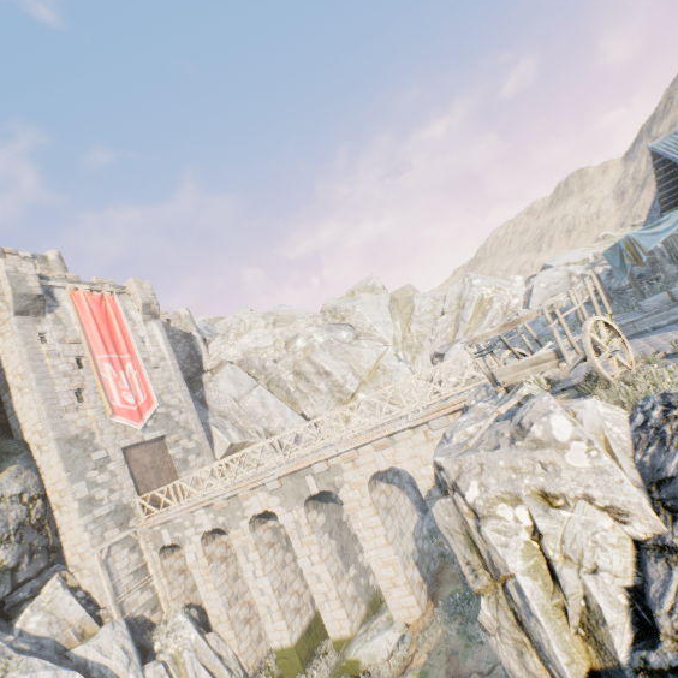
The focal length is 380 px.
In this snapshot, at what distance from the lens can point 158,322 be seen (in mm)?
26284

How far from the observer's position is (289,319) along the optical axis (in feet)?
131

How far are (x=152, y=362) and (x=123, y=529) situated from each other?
1009 cm

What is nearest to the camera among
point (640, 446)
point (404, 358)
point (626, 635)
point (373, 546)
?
point (626, 635)

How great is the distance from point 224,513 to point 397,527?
765cm

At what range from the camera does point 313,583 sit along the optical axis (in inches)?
597

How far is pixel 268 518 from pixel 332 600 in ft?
14.9

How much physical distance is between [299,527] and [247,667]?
24.8 feet

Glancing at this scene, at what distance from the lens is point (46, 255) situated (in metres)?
27.3

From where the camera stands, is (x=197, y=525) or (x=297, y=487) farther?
(x=197, y=525)

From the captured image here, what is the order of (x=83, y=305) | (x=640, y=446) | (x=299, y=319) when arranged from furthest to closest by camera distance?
(x=299, y=319), (x=83, y=305), (x=640, y=446)

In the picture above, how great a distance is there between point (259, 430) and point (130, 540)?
459 inches

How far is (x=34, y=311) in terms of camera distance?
1913 cm

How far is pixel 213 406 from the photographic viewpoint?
2900cm

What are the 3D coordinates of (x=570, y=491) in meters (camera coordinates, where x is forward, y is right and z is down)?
(3.78, 2.24, 1.49)

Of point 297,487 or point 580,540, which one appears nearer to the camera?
point 580,540

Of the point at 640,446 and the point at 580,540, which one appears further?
the point at 640,446

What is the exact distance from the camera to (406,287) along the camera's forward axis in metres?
45.2

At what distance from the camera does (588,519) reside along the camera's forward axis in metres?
3.60

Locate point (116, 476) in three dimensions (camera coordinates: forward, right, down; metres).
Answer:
(18.97, -11.42, 7.07)

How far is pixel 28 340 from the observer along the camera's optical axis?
18.3 m

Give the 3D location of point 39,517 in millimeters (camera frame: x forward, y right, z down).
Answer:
(16654, -13638, 8137)

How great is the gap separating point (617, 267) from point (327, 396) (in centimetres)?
2109
